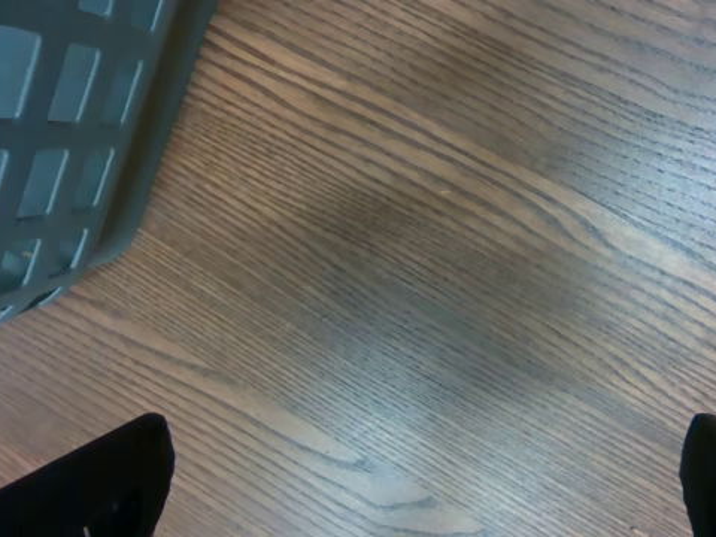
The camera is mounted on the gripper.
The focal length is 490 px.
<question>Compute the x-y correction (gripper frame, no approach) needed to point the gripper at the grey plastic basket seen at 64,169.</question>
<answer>Left 12.7 centimetres / up 2.9 centimetres.</answer>
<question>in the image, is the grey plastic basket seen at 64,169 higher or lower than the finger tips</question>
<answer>Higher.</answer>
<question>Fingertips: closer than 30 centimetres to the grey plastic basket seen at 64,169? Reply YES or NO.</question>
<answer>YES.</answer>
